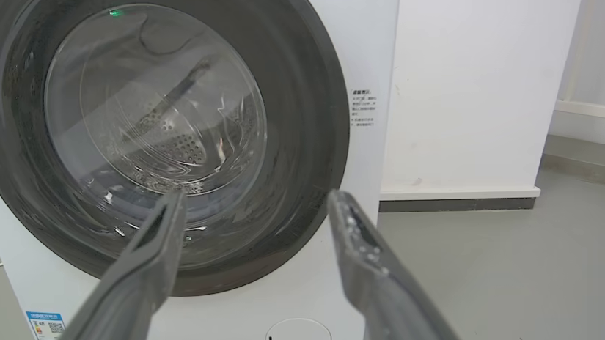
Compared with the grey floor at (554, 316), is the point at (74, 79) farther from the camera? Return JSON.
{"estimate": false}
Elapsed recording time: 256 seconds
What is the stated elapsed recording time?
The stated elapsed recording time is 256 seconds.
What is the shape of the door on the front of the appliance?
The door is round.
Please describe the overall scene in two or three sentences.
A white front-loading appliance with a dark-rimmed door stands on the left, and a perforated metal drum can be seen through the door. Two gripper fingers extend into view from the bottom edge. To the right are a white wall or panel with a dark strip along its base and a plain grey floor.
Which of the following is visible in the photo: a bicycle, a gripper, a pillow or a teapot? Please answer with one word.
Gripper
